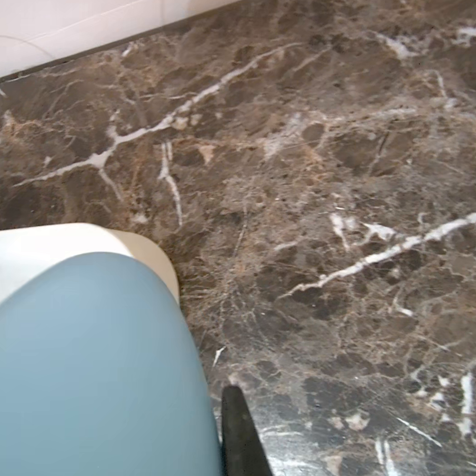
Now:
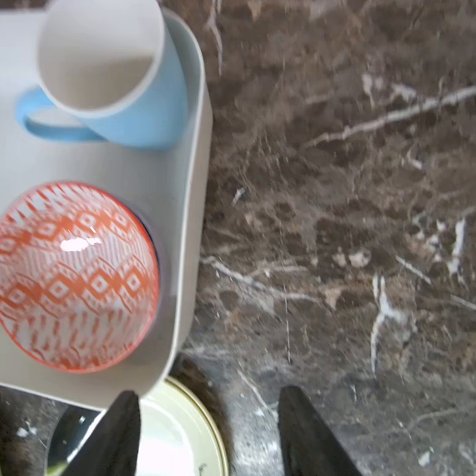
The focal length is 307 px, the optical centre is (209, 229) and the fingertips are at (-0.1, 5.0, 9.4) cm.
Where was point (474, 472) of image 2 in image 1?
out of view
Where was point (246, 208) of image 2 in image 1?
[229, 369]
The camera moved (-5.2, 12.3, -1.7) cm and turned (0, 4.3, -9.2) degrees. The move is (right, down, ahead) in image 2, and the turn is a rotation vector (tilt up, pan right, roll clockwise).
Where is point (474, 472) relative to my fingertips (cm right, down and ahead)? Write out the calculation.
Match in image 1: out of view, so can't triangulate
Depth by eye ≈ 22.5 cm
Right of the camera ≈ 19.5 cm
Down from the camera ≈ 16.8 cm
From the fingertips = (right, down, depth) - fingertips = (19.5, 16.8, 22.5) - (-0.1, 5.0, 9.4) = (19.6, 11.8, 13.1) cm
Between the fingers? no
